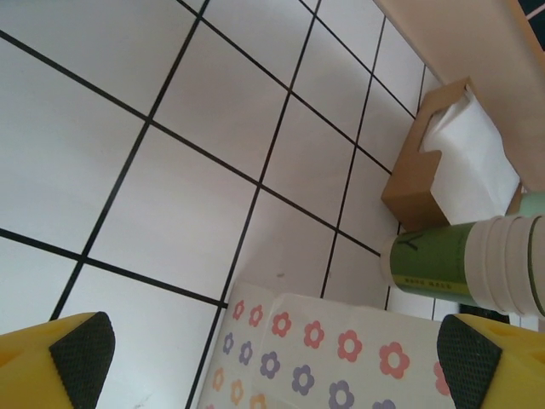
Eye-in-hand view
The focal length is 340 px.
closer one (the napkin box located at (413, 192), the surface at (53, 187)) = the surface at (53, 187)
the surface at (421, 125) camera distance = 42.5 cm
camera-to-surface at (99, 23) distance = 21.8 cm
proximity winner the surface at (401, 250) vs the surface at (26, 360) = the surface at (26, 360)
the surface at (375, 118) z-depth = 39.4 cm
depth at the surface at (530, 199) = 49.1 cm
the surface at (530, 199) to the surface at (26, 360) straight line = 60.6 cm
